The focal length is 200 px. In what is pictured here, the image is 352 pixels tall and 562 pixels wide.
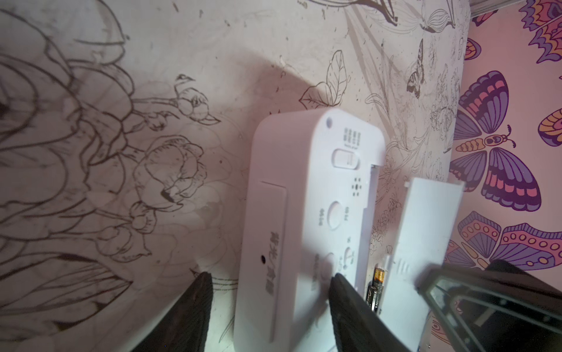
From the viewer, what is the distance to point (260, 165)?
3.90 inches

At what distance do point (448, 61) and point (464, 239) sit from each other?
42.0 cm

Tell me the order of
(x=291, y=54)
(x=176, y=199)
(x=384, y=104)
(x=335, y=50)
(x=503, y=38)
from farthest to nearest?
(x=503, y=38), (x=384, y=104), (x=335, y=50), (x=291, y=54), (x=176, y=199)

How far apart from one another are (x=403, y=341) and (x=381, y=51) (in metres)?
0.239

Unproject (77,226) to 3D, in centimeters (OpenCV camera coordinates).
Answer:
(-6.9, 1.8, 7.0)

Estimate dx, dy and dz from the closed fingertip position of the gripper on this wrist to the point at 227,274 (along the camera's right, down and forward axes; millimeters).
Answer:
(-25, 3, 17)

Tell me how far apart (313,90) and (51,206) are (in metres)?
0.148

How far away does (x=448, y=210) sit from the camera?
10.8cm

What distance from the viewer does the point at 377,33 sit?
0.659ft

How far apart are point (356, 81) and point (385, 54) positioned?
7.2 centimetres

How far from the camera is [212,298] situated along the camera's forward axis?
7.7cm

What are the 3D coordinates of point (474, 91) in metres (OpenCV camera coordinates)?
(0.550, -0.204, 0.530)

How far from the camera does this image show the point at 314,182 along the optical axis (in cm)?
7.9

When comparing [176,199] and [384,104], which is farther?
[384,104]

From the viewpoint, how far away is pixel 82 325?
74mm

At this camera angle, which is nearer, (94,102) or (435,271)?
(94,102)

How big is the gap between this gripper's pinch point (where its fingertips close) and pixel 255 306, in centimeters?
1.2

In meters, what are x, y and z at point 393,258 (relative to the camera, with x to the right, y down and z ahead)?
(0.071, 0.047, 0.115)

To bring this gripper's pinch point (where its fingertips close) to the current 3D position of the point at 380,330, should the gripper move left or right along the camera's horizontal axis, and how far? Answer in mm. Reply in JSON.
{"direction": "right", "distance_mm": 35}

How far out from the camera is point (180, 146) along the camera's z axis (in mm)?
90

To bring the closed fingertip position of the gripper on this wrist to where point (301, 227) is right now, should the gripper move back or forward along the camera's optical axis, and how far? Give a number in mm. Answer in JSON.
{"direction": "back", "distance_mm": 17}

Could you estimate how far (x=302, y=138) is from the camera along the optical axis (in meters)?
0.080

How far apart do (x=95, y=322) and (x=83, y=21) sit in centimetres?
10.3

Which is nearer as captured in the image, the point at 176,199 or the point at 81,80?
the point at 81,80

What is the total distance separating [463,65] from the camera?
1.697 ft

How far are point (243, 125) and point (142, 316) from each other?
0.096 metres

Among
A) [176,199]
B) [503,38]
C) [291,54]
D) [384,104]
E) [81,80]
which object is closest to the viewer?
[81,80]
